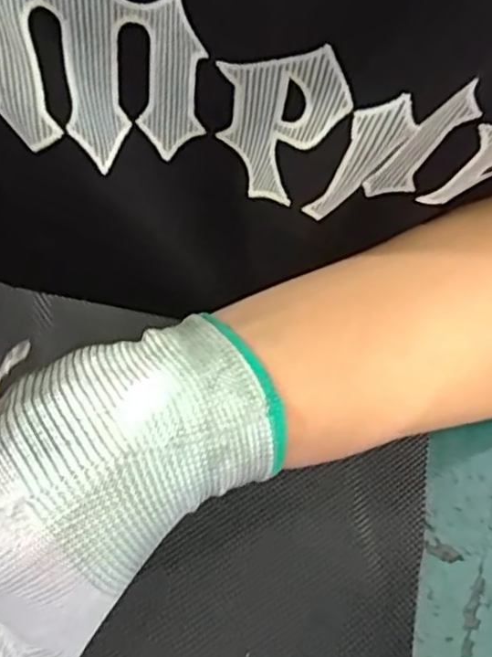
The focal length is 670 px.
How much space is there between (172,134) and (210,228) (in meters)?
0.037

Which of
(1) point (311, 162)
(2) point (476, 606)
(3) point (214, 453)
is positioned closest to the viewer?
(3) point (214, 453)

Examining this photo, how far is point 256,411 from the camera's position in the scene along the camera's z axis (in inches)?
7.54

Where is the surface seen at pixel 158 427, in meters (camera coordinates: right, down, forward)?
(-0.024, 0.027, 0.179)

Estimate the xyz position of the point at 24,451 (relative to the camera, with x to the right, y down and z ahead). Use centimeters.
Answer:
(-5.7, 3.2, 16.7)

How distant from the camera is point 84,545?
169mm

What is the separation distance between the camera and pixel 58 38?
0.672 ft

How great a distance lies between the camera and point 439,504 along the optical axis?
0.250 meters

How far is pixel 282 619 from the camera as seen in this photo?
222 millimetres

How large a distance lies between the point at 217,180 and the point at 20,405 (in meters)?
0.109

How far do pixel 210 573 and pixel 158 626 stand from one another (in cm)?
2.5

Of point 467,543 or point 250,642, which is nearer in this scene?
point 250,642

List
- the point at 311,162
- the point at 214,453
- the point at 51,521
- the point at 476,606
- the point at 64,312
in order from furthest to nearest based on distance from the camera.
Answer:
the point at 64,312 → the point at 476,606 → the point at 311,162 → the point at 214,453 → the point at 51,521

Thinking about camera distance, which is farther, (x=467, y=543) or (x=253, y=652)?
(x=467, y=543)

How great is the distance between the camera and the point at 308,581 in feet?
0.748

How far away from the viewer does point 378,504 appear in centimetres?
24.4

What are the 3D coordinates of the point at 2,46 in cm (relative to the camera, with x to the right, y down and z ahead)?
(-6.8, -7.8, 19.4)

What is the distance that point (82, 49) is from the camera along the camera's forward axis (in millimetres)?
209

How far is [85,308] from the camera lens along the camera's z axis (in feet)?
0.930

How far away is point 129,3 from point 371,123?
0.075m

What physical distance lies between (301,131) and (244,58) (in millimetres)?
28

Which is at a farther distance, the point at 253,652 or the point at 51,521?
the point at 253,652

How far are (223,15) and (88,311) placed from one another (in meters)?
0.137
